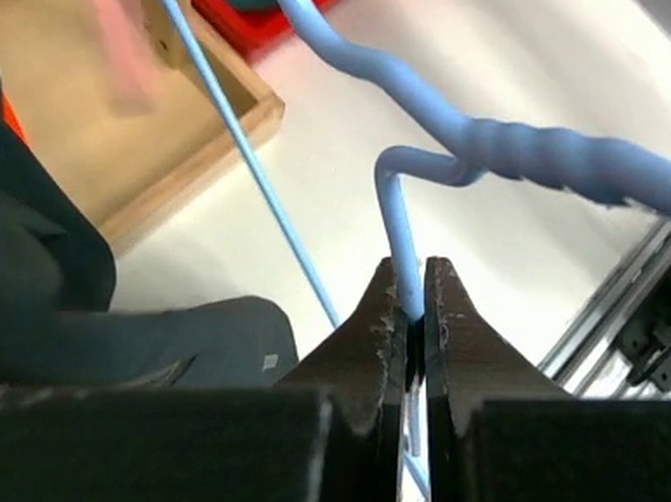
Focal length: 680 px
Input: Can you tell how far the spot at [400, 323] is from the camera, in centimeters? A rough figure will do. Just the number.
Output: 10
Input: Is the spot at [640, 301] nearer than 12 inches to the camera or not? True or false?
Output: False
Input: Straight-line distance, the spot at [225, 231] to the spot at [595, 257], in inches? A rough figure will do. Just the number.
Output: 14
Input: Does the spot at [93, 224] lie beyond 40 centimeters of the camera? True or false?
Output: True
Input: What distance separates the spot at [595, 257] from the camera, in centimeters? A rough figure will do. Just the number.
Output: 63
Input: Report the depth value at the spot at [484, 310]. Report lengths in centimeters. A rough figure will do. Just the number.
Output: 59
